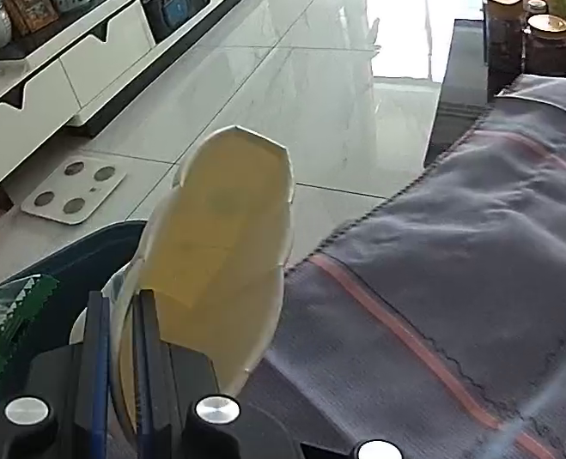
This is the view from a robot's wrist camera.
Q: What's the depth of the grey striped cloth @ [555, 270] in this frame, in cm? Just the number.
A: 21.3
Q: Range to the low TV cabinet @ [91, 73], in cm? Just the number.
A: 163.3
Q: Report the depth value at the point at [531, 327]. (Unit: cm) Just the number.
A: 19.9
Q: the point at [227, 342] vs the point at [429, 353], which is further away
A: point at [429, 353]
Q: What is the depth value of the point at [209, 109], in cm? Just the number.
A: 172.2
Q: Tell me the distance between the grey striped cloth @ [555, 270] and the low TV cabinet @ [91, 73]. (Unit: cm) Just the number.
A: 169.9
